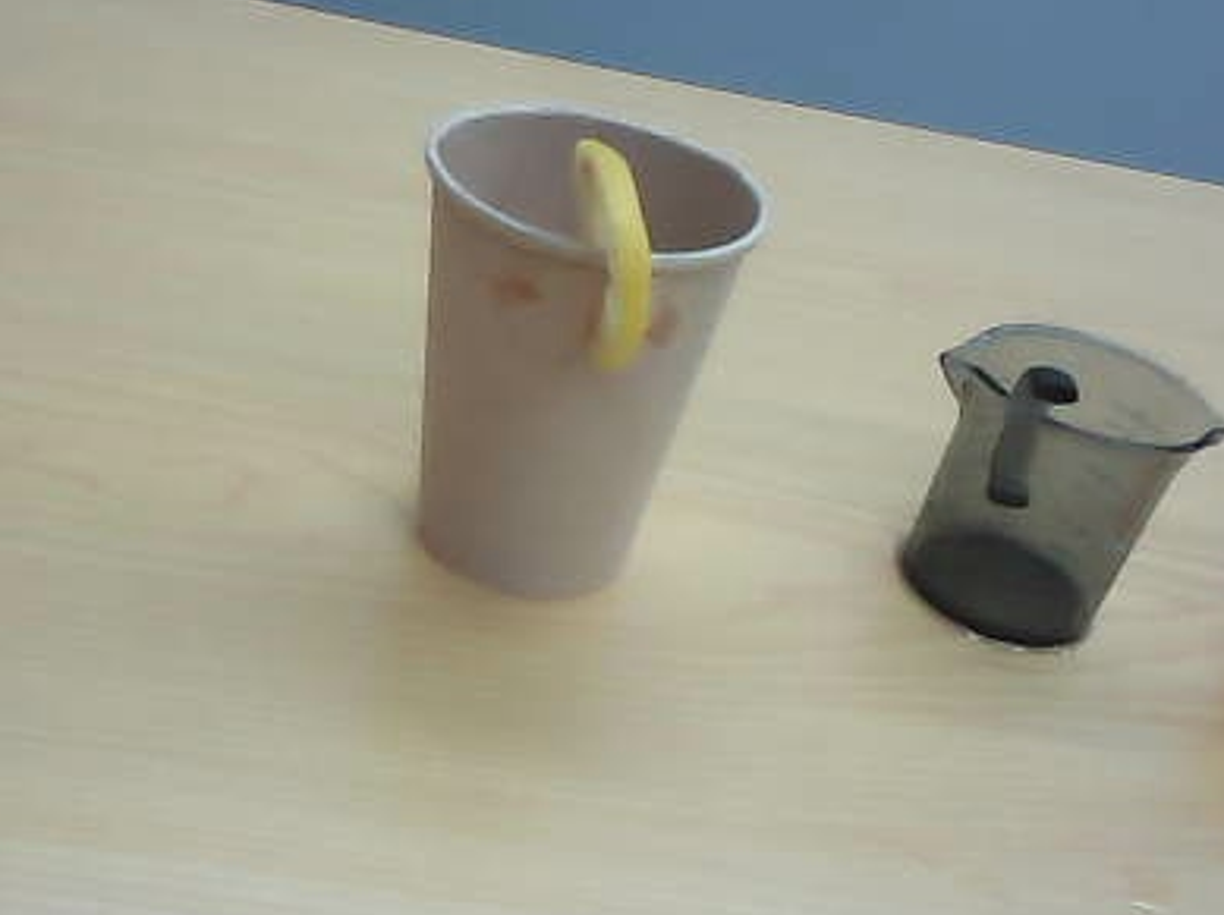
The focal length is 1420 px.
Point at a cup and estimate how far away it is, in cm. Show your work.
Pixel: (545, 444)
Endpoints: (584, 591), (598, 116)
Size in the image = √((598 − 584)² + (591 − 116)²) = 475 px
Physical size ≈ 10.9 cm
Distance = focal length × physical size / size in the image = 1420 × 10.9 / 475 = 32.6 cm
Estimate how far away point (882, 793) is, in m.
0.306
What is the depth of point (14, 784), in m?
0.265
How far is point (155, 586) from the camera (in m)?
0.315
